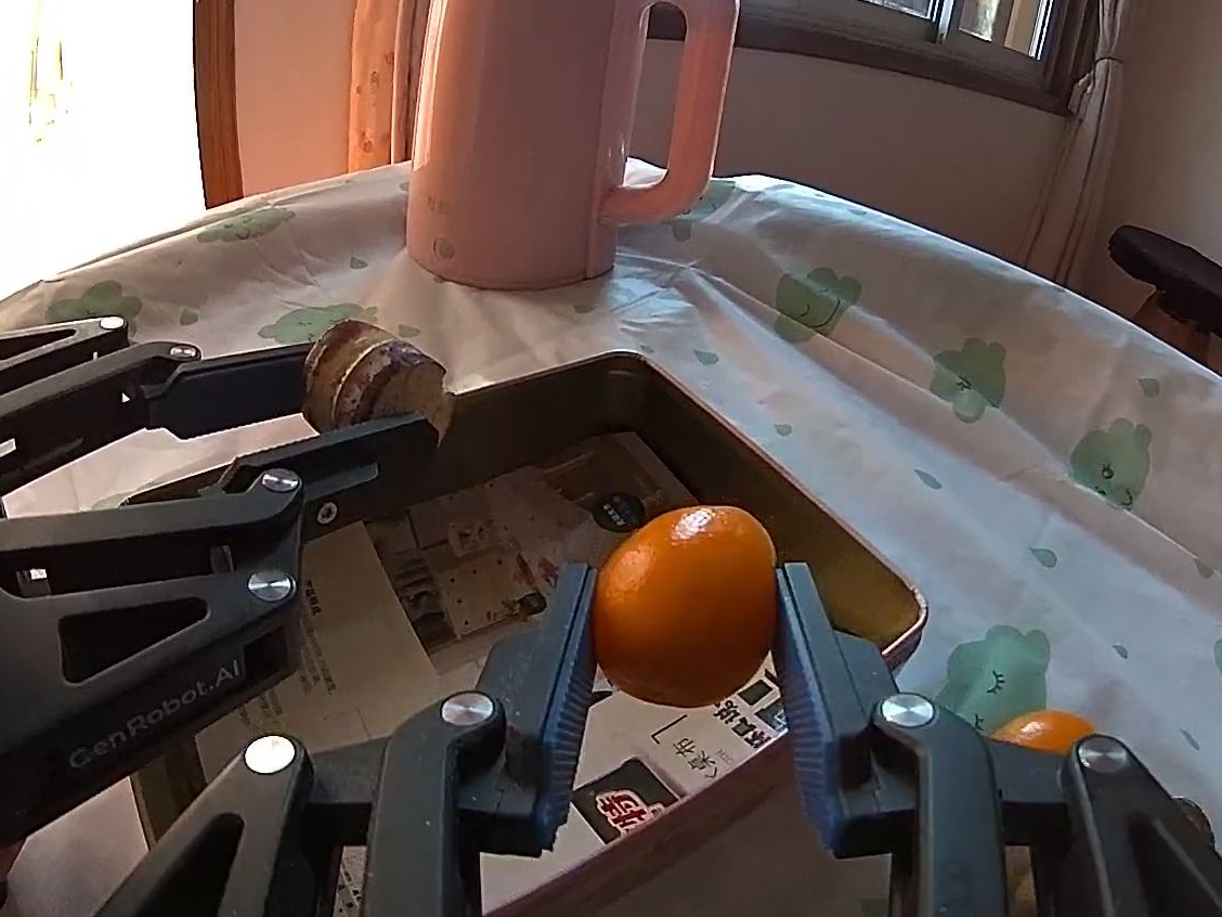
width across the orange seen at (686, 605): 3cm
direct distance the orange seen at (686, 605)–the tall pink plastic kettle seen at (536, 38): 31cm
